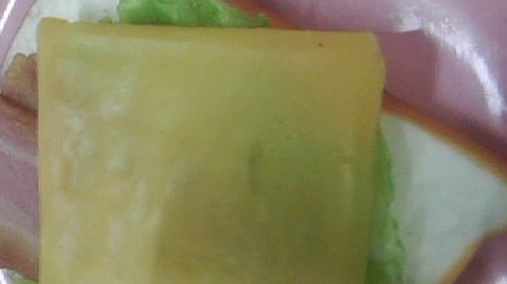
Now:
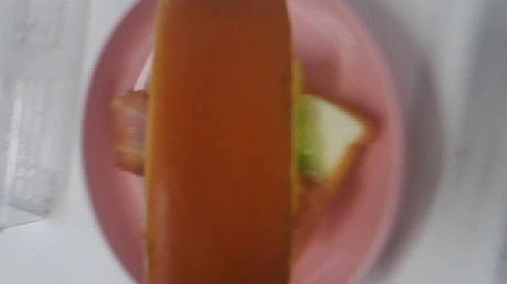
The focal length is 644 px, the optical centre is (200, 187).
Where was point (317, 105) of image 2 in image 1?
[397, 138]
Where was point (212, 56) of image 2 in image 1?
moved
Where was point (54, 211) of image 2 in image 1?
out of view
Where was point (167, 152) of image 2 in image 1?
moved
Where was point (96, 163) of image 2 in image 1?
out of view
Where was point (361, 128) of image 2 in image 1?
out of view
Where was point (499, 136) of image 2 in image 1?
out of view
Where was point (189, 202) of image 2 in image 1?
moved
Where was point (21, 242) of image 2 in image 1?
out of view
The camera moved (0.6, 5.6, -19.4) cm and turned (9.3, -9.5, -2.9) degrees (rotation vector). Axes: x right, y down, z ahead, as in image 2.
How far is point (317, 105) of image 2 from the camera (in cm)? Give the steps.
Same point in image 1: (397, 138)
Lens distortion: small
Without the rotation = (397, 138) rotated by (-9.3, 9.5, 2.9) degrees = (522, 257)
Parallax in x = 522 - 317 = 205 px
Pixels from centre = 522 - 200 = 322 px
Depth = (focal length * move right - pixels from centre * move ahead) / parallax = (644 * 0.6 - 322 * (-19.4)) / 205 = (386.4 - (-6246.8)) / 205 = 6633.2 / 205 = 32.4 cm
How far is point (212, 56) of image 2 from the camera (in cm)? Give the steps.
Same point in image 1: it moved, so can't triangulate
Estimated depth: about 8.3 cm
